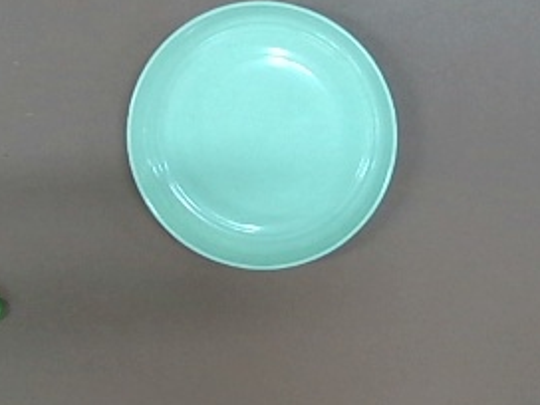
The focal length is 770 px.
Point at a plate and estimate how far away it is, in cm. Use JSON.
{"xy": [261, 124], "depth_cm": 58.5}
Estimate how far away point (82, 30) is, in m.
0.58
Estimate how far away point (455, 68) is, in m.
0.58
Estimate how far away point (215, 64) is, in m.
0.58
